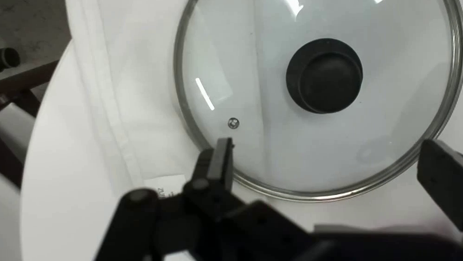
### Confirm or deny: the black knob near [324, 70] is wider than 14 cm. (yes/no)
No

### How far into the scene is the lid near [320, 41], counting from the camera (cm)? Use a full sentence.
From where the picture was taken, the lid near [320, 41] is about 25.1 cm away.

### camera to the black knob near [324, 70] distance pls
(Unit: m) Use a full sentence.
From the viewpoint of this photo, the black knob near [324, 70] is 0.234 m away.

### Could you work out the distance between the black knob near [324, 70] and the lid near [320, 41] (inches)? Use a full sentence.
The lid near [320, 41] lies at a distance from the black knob near [324, 70] of about 1.1 in.

